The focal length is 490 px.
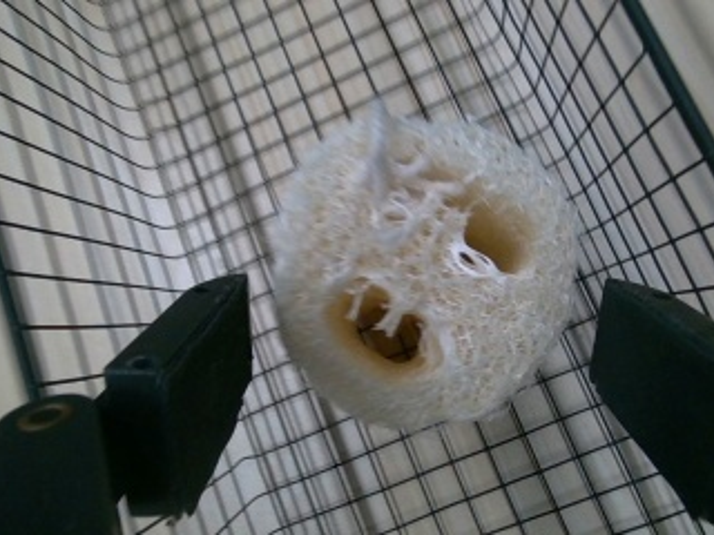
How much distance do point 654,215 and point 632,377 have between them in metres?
0.099

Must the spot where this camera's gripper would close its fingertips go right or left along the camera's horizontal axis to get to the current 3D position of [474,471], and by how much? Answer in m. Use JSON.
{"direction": "right", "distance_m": 0.027}

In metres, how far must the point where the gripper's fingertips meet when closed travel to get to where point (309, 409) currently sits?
0.082

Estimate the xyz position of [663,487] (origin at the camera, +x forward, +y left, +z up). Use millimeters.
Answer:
(151, -99, -71)

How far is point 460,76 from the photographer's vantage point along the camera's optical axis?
176mm

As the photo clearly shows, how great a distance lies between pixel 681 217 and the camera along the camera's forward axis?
0.157 m

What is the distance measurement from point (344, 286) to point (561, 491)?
0.118 m

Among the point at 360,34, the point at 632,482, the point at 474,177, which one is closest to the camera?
the point at 474,177

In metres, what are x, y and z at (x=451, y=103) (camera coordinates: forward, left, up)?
(0.176, -0.035, 0.060)

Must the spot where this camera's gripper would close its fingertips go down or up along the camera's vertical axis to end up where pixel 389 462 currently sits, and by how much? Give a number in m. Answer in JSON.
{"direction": "down", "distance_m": 0.059}

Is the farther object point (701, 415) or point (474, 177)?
point (474, 177)

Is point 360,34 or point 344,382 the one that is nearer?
point 344,382

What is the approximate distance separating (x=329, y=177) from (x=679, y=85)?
0.072m

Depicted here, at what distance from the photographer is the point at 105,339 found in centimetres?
19.3

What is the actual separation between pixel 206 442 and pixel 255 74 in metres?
0.157

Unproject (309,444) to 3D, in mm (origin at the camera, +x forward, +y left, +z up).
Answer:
(174, 17, -63)

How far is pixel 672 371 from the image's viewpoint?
72 millimetres

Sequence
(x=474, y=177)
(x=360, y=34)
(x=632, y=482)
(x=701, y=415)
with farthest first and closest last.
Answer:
(x=360, y=34) → (x=632, y=482) → (x=474, y=177) → (x=701, y=415)

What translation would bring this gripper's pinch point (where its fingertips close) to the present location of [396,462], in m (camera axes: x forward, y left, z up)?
(0.055, -0.001, -0.059)

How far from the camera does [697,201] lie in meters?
0.157

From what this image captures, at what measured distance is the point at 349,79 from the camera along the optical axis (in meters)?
0.185

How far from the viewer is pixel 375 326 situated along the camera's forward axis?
3.84 inches

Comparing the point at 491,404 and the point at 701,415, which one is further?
the point at 491,404

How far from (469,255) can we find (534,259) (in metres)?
0.012

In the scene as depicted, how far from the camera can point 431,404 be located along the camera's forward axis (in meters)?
0.093

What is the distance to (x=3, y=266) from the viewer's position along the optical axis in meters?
0.111

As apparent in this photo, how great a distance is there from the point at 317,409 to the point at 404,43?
140 mm
